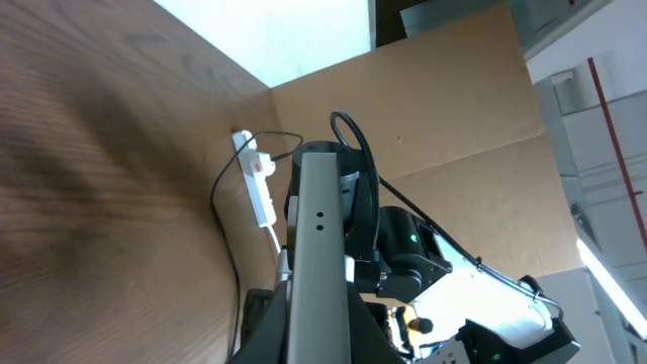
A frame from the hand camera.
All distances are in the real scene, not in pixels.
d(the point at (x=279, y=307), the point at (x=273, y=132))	95.3 centimetres
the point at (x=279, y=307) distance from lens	7.8 centimetres
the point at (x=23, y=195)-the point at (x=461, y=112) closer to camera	the point at (x=23, y=195)
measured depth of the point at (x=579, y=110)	272.5 centimetres
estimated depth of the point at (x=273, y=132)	100.1 centimetres
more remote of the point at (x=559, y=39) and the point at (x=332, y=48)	the point at (x=559, y=39)
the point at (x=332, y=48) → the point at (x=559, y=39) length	157.7 centimetres
